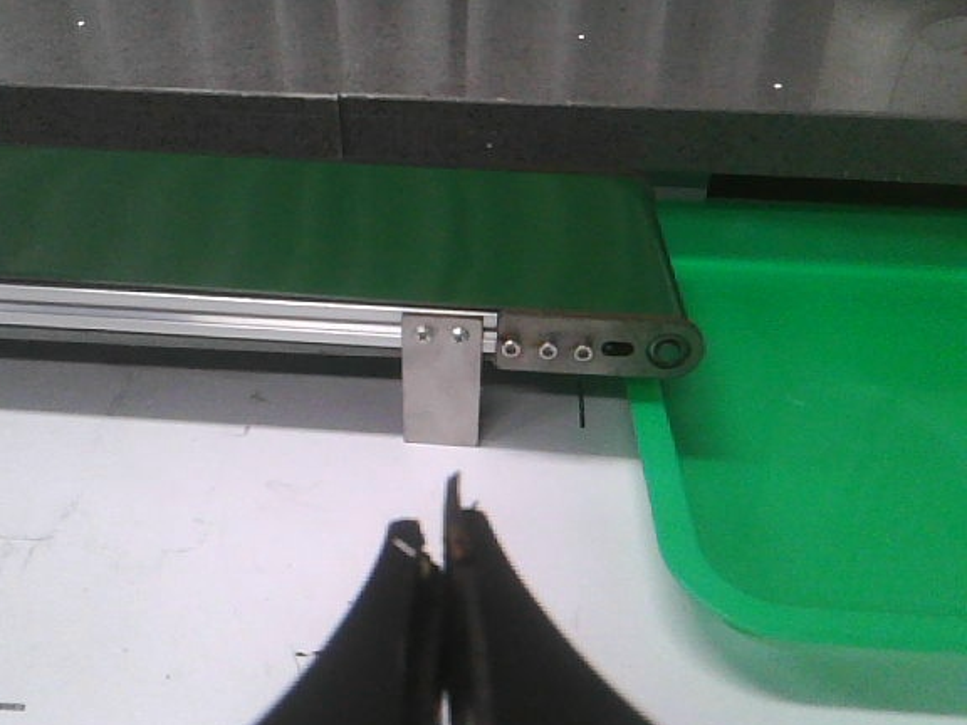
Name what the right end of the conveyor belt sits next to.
a green tray
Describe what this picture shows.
A dark gripper points across a white surface toward a green conveyor belt with a metal frame, with a bright green tray at its right end.
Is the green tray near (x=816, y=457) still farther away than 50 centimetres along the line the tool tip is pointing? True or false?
False.
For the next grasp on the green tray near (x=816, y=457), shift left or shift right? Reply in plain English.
Should be right.
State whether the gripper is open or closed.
closed
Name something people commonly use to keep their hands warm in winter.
gloves or mittens
